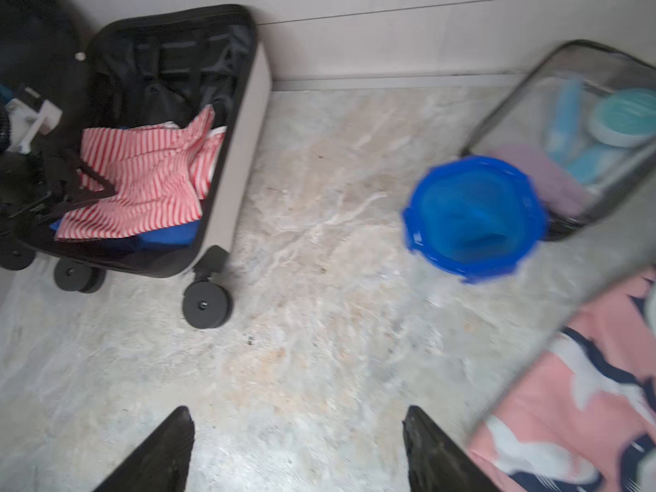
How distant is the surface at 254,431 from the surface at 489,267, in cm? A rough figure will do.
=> roughly 31 cm
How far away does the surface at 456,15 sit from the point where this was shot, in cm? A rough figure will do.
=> Estimated at 38 cm.
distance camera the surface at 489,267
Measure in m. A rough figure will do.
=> Estimated at 0.20 m.
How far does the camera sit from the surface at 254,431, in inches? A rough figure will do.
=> 13 in from the camera.
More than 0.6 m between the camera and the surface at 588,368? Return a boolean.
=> false
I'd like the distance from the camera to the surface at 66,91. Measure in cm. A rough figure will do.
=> The camera is 42 cm from the surface at 66,91.
